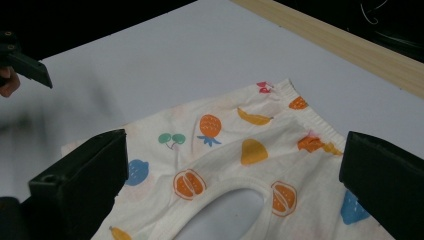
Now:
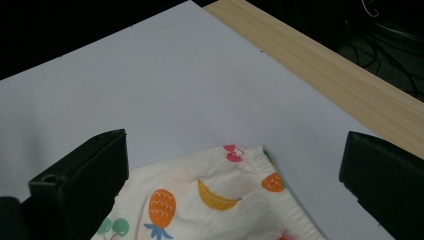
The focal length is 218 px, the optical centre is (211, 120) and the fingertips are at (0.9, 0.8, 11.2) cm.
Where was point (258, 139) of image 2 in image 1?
[283, 76]
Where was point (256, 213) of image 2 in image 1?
[286, 124]
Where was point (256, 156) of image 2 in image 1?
[283, 86]
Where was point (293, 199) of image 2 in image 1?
[314, 111]
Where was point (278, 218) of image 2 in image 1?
[304, 124]
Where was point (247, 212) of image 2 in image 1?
[278, 125]
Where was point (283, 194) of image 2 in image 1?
[307, 109]
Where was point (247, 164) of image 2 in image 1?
[276, 94]
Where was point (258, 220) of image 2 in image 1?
[288, 127]
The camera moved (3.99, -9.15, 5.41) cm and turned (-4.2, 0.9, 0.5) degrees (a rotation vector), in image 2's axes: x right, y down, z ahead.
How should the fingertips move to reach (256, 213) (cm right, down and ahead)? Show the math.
In image 1: (286, 124)
Lens distortion: small
Corrected for the turn = (286, 124) rotated by (4.2, -0.9, -0.5) degrees = (282, 107)
Shift in y = 107 - 213 = -106 px
Pixels from centre = 107 - 120 = -13 px
Depth = (focal length × move down - pixels from centre × move ahead) / shift = (218 × (-9.15) - (-13) × 5.41) / (-106) = (-1994.7 - (-70.33)) / (-106) = -1924.37 / (-106) = 18.2 cm
Right of the camera = (x - centre x) × depth / focal length = (256 - 211) × 18.2 / 218 = 3.8 cm
Down from the camera = (y - centre y) × depth / focal length = (213 - 120) × 18.2 / 218 = 7.8 cm
Offset = (right, down, depth) - fingertips = (3.8, 7.8, 18.2) - (0.9, 0.8, 11.2) = (2.9, 7.0, 7.0) cm
Between the fingers? no
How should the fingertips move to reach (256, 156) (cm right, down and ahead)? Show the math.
In image 1: (283, 86)
Lens distortion: small
Corrected for the turn = (283, 86) rotated by (4.2, -0.9, -0.5) degrees = (280, 69)
Shift in y = 69 - 156 = -87 px
Pixels from centre = 69 - 120 = -51 px
Depth = (focal length × move down - pixels from centre × move ahead) / shift = (218 × (-9.15) - (-51) × 5.41) / (-87) = (-1994.7 - (-275.91)) / (-87) = -1718.79 / (-87) = 19.8 cm
Right of the camera = (x - centre x) × depth / focal length = (256 - 211) × 19.8 / 218 = 4.1 cm
Down from the camera = (y - centre y) × depth / focal length = (156 - 120) × 19.8 / 218 = 3.3 cm
Offset = (right, down, depth) - fingertips = (4.1, 3.3, 19.8) - (0.9, 0.8, 11.2) = (3.2, 2.5, 8.6) cm
Between the fingers? no
